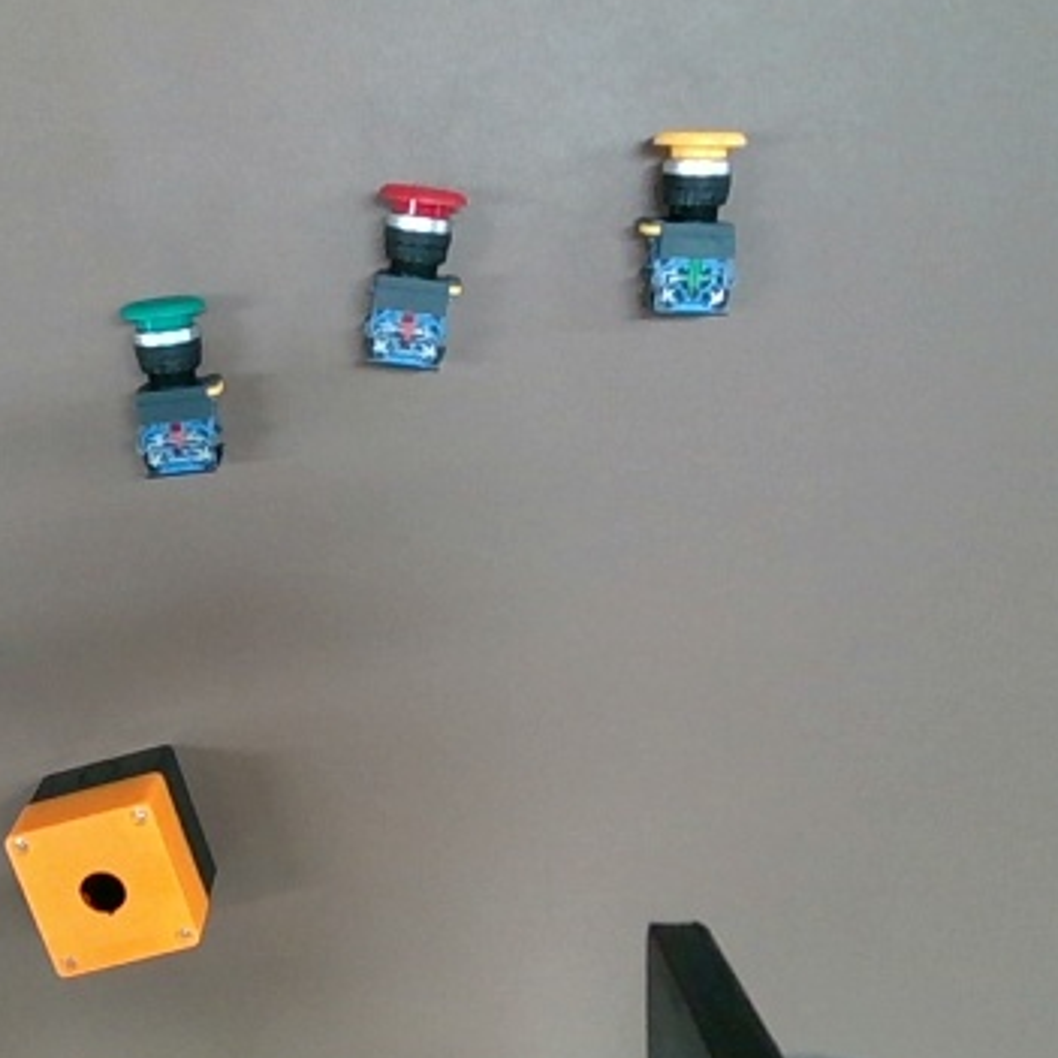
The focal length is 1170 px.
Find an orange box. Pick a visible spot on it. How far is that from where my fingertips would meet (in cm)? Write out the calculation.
Where the fingertips would meet: pixel (304, 947), depth ≈ 16.4 cm
Orange box: pixel (113, 863), depth ≈ 53.8 cm
Forward = object depth - fingertip depth = 53.8 - 16.4 = 37.4 cm
Right of the fingertips ≈ -11.3 cm
Down from the fingertips ≈ 9.8 cm
Straight-line distance = √(forward² + right² + down²) = √(37.4² + (-11.3)² + 9.8²) = 40.3 cm
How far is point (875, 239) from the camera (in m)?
0.525
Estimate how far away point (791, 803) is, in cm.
60.1
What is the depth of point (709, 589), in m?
0.570
